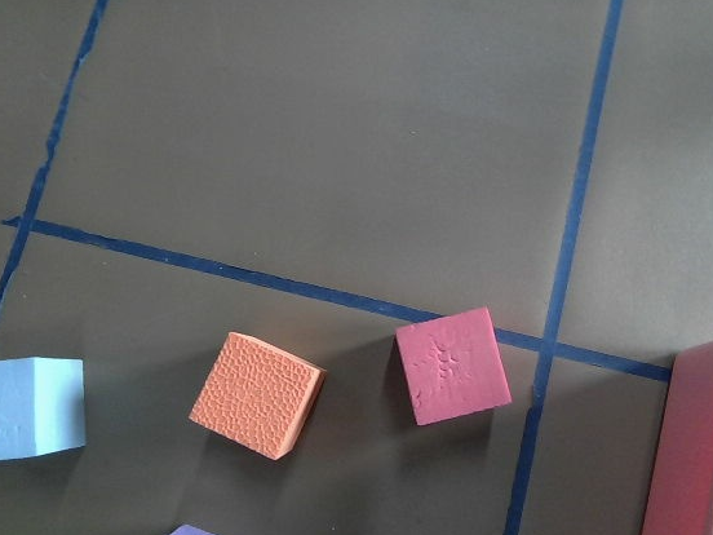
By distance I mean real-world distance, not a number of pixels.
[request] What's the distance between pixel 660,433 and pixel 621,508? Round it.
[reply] about 6 cm
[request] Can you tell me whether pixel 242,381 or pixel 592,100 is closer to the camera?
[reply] pixel 242,381
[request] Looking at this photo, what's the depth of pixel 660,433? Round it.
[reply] about 40 cm
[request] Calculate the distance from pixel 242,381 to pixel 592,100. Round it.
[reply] about 33 cm
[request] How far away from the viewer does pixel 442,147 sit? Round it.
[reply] about 45 cm
